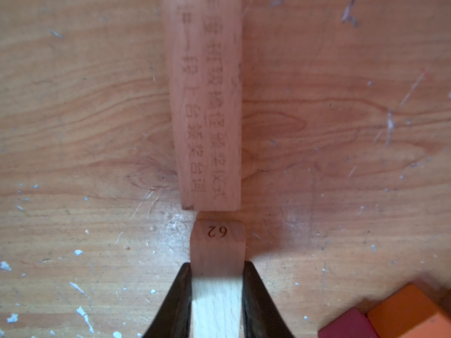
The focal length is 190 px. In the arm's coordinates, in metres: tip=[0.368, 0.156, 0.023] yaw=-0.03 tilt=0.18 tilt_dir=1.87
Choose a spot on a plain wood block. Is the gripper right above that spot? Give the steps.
Plain wood block: pixel (218, 248)
Spot straight below the gripper: (219, 273)
Offset right in the picture ≈ 0.000 m
Offset up in the picture ≈ 0.021 m
Picture right, in the arm's axes = (cos(yaw), sin(yaw)) = (cos(-0.03), sin(-0.03)) = (1.000, -0.030)
Picture up, in the arm's axes = (-sin(yaw), cos(yaw)) = (0.030, 1.000)
Move = offset right × picture right + offset up × picture up = 0.000 × (1.000, -0.030) + 0.021 × (0.030, 1.000) = (0.001, 0.021) m
Target = tip + move = (0.368, 0.156) + (0.001, 0.021) = (0.369, 0.177) m
Length of the move = √(0.001² + 0.021²) = 0.021 m
Lined up (within 0.02 m)? 0.021 ≥ 0.02, so no
